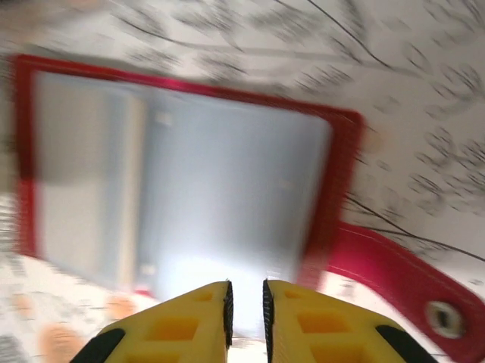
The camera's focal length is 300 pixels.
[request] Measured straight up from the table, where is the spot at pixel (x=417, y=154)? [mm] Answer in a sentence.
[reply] Relative to the table, the height of the spot at pixel (x=417, y=154) is 0 mm.
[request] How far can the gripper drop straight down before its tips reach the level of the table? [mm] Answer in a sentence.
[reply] To bring its tips level with the table, the hand must descend 34 mm.
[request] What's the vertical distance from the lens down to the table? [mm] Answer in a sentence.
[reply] The camera is 116 mm above the table.
